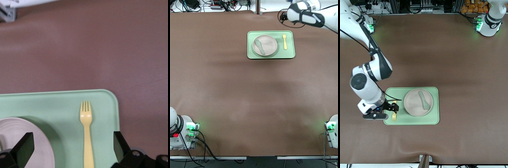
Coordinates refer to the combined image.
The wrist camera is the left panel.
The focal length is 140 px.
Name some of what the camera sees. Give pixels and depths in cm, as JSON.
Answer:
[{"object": "fork", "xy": [87, 136], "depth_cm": 30.2}]

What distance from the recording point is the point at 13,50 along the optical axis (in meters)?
0.348

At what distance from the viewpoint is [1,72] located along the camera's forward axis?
34.7 centimetres

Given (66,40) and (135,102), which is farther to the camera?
(66,40)

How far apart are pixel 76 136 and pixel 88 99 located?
0.089m

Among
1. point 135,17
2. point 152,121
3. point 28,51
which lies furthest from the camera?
point 28,51

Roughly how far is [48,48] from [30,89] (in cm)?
11.2

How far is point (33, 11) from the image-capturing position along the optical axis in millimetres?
349

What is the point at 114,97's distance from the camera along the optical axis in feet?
0.971

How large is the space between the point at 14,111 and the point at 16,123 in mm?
33

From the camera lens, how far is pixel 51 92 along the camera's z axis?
0.321m

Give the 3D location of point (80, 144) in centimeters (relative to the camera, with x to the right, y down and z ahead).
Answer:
(-0.7, 13.6, 30.4)

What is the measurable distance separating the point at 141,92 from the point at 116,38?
0.444ft

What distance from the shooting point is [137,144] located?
0.952 ft

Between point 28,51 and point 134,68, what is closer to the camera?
point 134,68

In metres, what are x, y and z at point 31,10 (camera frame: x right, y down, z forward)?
(-0.138, -0.192, 0.350)

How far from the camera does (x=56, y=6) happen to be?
1.122 ft

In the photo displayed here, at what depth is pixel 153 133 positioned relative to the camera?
11.34 inches
